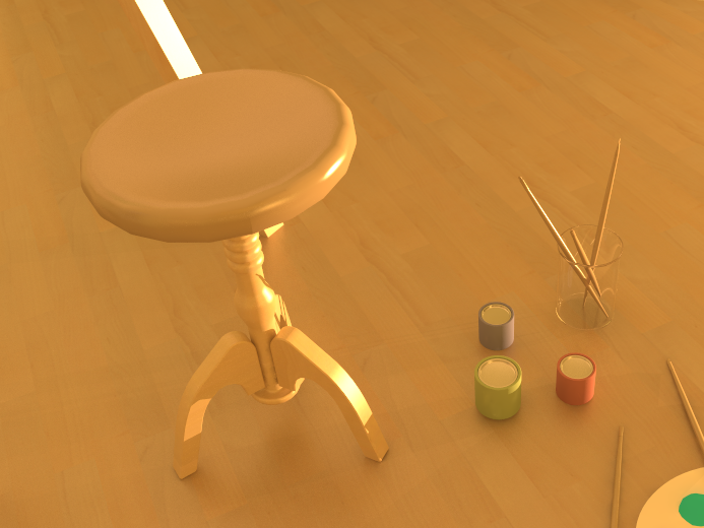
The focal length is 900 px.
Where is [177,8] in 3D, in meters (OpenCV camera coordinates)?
(-0.54, -0.79, 2.77)

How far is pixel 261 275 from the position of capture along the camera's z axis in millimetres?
1271

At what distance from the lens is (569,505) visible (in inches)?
51.1

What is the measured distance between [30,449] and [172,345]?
0.97ft

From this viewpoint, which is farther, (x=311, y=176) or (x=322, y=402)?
(x=322, y=402)

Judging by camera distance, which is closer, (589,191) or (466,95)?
(589,191)

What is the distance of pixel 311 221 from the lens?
1.87 m

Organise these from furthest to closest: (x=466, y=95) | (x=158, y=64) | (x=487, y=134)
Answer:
(x=466, y=95) > (x=487, y=134) > (x=158, y=64)

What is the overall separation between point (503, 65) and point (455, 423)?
1166mm

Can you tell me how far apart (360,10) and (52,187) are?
106 centimetres

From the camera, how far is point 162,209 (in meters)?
1.01

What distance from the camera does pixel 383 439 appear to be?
139 cm

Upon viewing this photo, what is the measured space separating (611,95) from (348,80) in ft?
2.14

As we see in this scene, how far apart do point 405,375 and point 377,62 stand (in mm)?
1116

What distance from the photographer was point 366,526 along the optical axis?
1307 mm

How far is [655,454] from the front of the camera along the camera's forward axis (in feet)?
4.42

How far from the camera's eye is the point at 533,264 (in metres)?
1.70

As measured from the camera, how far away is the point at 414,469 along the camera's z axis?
4.50 feet

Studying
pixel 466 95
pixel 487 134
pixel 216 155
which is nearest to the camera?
pixel 216 155

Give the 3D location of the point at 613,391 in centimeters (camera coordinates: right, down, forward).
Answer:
(42, 20, 145)

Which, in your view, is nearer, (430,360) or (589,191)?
(430,360)

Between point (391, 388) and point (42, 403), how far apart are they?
1.98ft

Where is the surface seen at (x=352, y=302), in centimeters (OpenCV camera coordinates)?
(0, 7, 167)
